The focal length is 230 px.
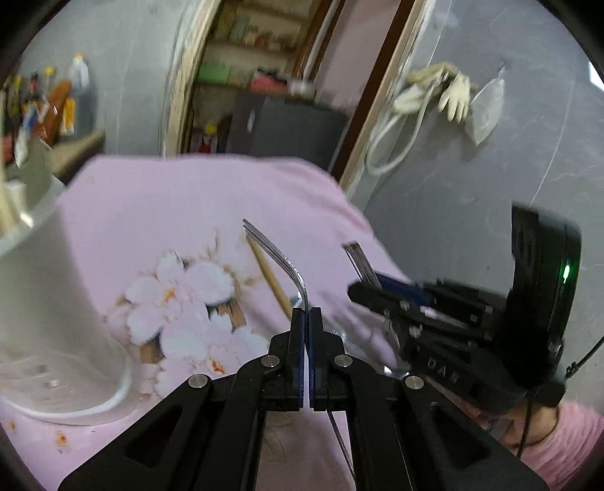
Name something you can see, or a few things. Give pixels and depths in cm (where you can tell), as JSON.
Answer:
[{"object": "pink cloth", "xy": [196, 196], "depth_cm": 28.0}, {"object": "metal fork", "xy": [281, 261]}]

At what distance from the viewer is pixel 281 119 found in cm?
96.6

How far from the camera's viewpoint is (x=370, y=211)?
102.4 centimetres

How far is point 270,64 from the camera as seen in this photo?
142.9cm

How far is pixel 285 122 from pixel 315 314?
1.100 metres

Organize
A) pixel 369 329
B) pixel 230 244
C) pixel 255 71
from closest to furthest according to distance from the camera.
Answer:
pixel 369 329, pixel 230 244, pixel 255 71

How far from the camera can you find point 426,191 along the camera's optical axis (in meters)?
0.748

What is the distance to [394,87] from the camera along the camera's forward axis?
0.672m

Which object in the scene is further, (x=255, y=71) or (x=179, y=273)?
(x=255, y=71)

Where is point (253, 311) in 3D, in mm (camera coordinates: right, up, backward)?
(-42, -47, -189)

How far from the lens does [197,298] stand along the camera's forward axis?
0.576 ft

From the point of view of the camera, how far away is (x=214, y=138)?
1.479 m

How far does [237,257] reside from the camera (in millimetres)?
229

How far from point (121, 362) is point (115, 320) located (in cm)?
5.8

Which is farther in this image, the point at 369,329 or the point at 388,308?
the point at 369,329

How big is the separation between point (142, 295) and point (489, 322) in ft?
0.888

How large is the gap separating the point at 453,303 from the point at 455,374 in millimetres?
79

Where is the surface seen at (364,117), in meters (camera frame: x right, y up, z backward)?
(0.250, 0.563, -0.810)
